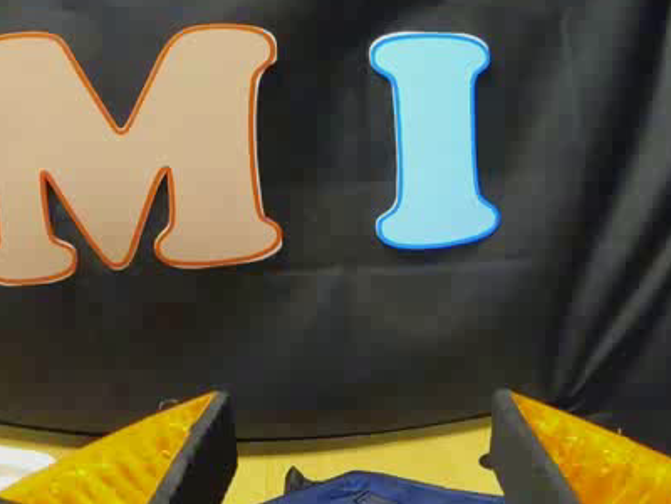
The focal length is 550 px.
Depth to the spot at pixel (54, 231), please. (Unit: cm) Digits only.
55.3
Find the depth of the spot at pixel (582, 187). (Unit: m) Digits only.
0.684
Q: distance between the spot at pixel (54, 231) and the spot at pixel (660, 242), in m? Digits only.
0.829
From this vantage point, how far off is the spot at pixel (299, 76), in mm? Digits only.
592
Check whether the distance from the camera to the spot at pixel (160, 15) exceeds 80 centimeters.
No
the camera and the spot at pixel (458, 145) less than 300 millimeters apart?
No
